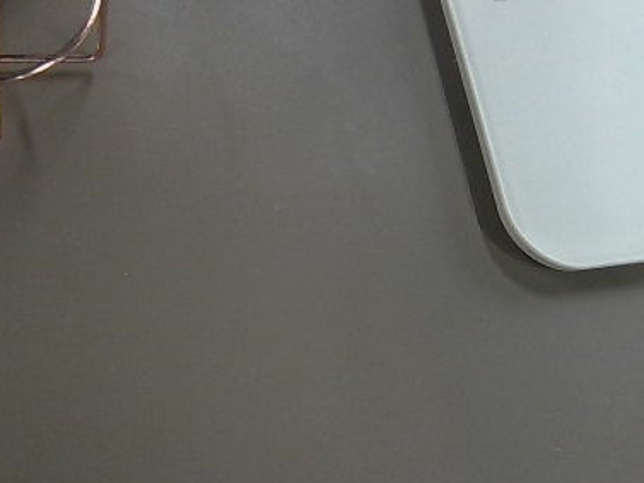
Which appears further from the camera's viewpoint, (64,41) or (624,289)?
(624,289)

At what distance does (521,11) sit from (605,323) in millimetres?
177

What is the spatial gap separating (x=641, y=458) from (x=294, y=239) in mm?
189

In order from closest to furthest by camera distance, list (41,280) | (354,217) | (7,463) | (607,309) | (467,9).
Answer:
(7,463) < (41,280) < (354,217) < (607,309) < (467,9)

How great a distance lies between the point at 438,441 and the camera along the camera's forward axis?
1.133 feet

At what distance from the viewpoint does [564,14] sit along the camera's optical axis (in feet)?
1.476

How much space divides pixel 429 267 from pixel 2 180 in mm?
192

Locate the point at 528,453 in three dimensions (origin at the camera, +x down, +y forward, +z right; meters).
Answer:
(0.094, 0.356, 0.091)

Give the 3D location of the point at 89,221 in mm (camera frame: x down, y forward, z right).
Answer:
(-9, 332, -98)

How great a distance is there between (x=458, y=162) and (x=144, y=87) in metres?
0.157

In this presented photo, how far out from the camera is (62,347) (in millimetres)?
312

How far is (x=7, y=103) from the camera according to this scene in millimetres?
338

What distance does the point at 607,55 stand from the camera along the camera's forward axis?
0.449 meters

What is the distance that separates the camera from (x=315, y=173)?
37.1cm

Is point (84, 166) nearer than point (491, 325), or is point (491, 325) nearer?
point (84, 166)

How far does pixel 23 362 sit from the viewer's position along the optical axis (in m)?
0.306

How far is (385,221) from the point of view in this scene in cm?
37.4

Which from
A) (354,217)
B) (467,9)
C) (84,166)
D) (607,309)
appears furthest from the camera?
(467,9)

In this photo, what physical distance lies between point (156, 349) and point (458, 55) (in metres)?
0.214

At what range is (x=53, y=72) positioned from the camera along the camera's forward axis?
13.74 inches

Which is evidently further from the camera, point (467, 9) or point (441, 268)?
point (467, 9)

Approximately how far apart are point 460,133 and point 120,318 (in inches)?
7.57

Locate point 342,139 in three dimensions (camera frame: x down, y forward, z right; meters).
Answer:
(-0.049, 0.381, 0.010)
